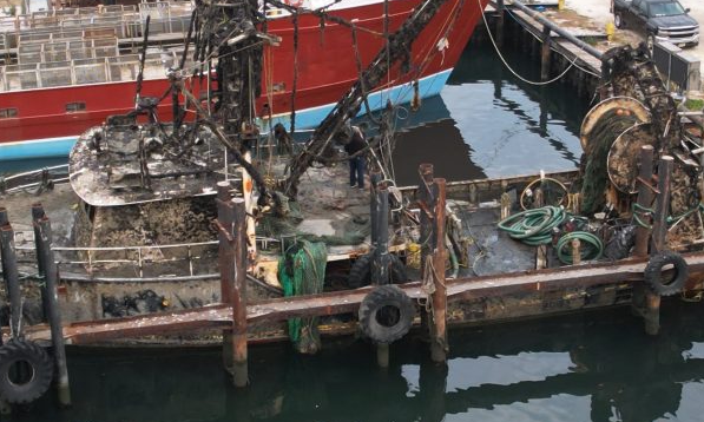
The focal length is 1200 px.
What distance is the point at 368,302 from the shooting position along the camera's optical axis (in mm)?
21284

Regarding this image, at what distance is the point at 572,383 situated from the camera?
74.8ft

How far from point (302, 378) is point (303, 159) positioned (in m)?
4.34

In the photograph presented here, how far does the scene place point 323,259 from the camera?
22047 mm

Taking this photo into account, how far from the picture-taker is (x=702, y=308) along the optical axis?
973 inches

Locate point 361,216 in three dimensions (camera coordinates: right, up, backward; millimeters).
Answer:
(190, -106, -23985)

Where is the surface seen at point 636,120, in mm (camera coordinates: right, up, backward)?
(5888, 1869, -24704)

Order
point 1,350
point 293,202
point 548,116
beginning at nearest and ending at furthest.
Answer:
point 1,350, point 293,202, point 548,116

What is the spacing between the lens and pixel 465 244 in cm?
2381

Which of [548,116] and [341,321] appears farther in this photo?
[548,116]

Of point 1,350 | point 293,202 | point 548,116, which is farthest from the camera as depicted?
point 548,116

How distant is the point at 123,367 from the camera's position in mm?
22732

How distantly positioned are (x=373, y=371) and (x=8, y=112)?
51.0ft

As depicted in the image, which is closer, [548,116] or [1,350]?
[1,350]

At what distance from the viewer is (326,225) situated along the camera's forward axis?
23545 millimetres

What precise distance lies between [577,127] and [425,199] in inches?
650

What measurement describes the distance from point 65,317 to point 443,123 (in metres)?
17.6

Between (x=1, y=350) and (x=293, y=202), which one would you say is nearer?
(x=1, y=350)

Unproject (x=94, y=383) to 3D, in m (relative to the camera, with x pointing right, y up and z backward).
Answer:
(-4.76, -3.20, -22.29)

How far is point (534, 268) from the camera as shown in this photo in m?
23.8

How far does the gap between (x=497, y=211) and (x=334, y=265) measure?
4.96 meters

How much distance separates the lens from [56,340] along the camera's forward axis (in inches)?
802

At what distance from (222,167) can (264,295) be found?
102 inches
